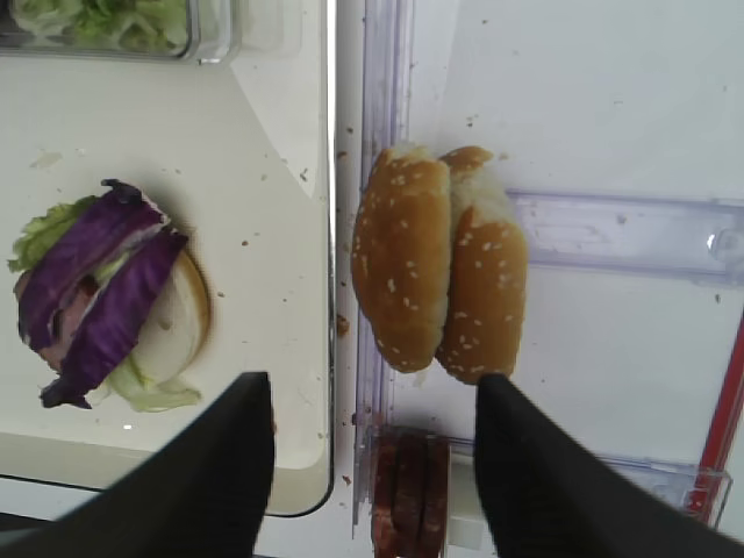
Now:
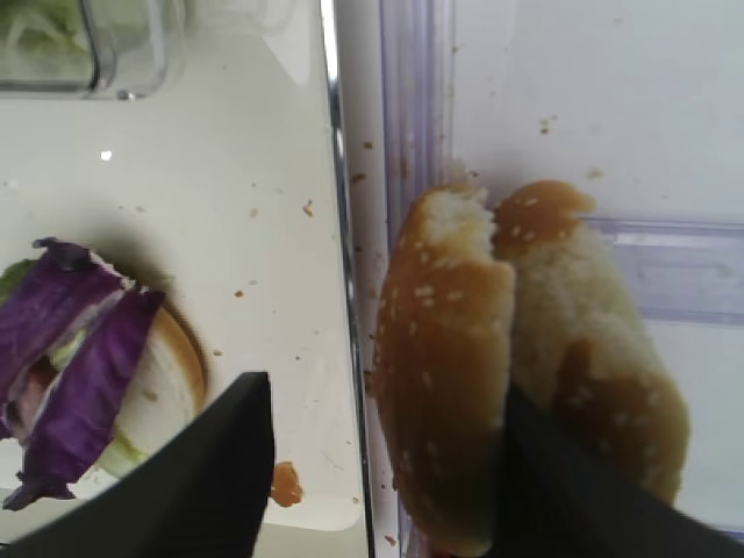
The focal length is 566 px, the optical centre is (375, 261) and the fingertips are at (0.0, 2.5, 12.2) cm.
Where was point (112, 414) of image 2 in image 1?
[139, 322]
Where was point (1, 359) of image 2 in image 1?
[63, 269]
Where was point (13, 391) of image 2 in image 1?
[64, 299]
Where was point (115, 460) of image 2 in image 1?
[127, 382]
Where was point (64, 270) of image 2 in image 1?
[121, 203]
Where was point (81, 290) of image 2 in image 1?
[132, 218]
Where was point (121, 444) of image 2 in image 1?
[132, 370]
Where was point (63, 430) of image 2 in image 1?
[100, 332]
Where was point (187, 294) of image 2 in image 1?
[204, 243]
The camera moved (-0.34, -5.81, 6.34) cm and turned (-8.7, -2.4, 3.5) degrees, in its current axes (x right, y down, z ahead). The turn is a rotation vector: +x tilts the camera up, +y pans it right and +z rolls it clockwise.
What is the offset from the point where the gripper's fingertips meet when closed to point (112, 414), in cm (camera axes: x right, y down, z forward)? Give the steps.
Same point in image 1: (139, 322)
Lens distortion: small
Corrected for the turn = (139, 322) rotated by (8.7, 2.4, -3.5) degrees = (169, 249)
Shift in y = 249 - 414 = -165 px
Pixels from centre = 249 - 261 = -12 px
Depth = (focal length × move down - pixels from centre × move ahead) / shift = (566 × (-5.81) - (-12) × 6.34) / (-165) = (-3288.46 - (-76.08)) / (-165) = -3212.38 / (-165) = 19.5 cm
Right of the camera = (x - centre x) × depth / focal length = (112 - 375) × 19.5 / 566 = -9.1 cm
Down from the camera = (y - centre y) × depth / focal length = (414 - 261) × 19.5 / 566 = 5.3 cm
Offset = (right, down, depth) - fingertips = (-9.1, 5.3, 19.5) - (0.0, 2.5, 12.2) = (-9.1, 2.8, 7.3) cm
If I closed now, would that point be between the fingertips? no
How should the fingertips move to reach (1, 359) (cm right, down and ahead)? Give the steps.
Same point in image 1: (63, 269)
Lens distortion: small
Corrected for the turn = (63, 269) rotated by (8.7, 2.4, -3.5) degrees = (90, 202)
Shift in y = 202 - 359 = -157 px
Pixels from centre = 202 - 261 = -59 px
Depth = (focal length × move down - pixels from centre × move ahead) / shift = (566 × (-5.81) - (-59) × 6.34) / (-157) = (-3288.46 - (-374.06)) / (-157) = -2914.4 / (-157) = 18.6 cm
Right of the camera ≈ -12.1 cm
Down from the camera ≈ 3.2 cm
Offset = (right, down, depth) - fingertips = (-12.1, 3.2, 18.6) - (0.0, 2.5, 12.2) = (-12.1, 0.7, 6.4) cm
If I closed now, would that point be between the fingertips? no
